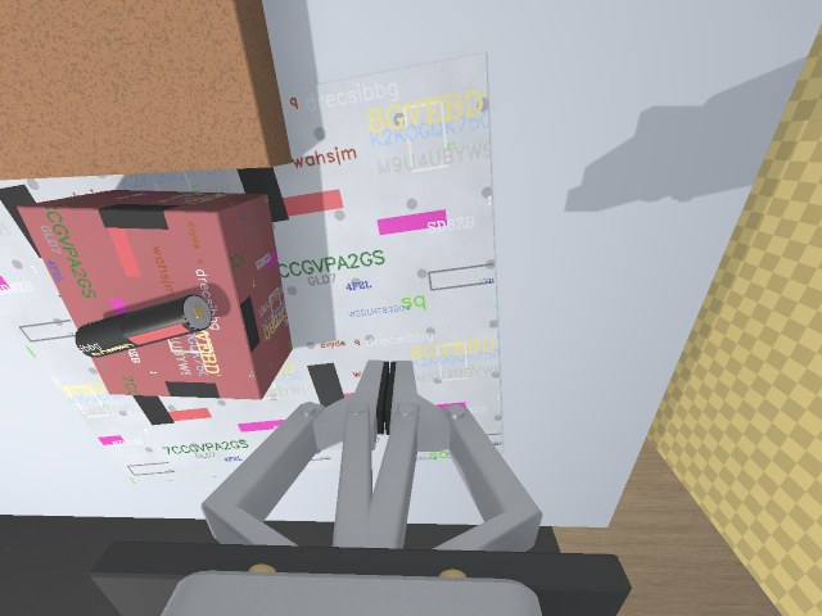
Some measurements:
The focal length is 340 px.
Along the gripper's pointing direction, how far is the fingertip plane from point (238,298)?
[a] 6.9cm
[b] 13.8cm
a
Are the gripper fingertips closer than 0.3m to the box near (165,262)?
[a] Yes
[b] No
a
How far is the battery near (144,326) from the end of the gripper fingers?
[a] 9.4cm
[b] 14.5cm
b
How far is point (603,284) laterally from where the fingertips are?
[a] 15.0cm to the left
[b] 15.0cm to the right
b
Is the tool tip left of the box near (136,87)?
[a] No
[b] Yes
a
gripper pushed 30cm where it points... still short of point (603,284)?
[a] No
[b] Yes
a
